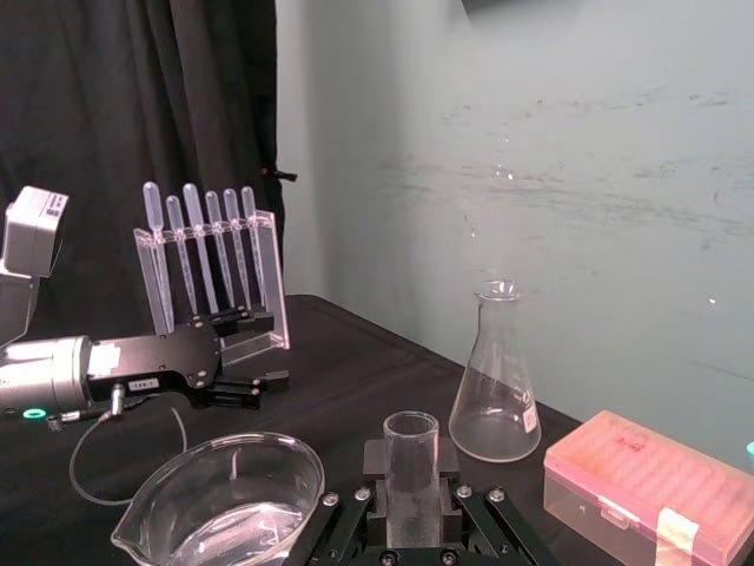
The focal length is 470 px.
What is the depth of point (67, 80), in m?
1.01
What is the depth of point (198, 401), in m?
0.37
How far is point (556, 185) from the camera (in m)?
0.73
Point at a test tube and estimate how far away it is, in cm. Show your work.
Pixel: (412, 476)
Edge pixels: (386, 480), (439, 479)
Span in the image = √((439 − 386)² + (480 − 479)²) = 53 px
True span ≈ 1.7 cm
Depth = focal length × true span / span in the image = 470 × 1.7 / 53 = 15.1 cm
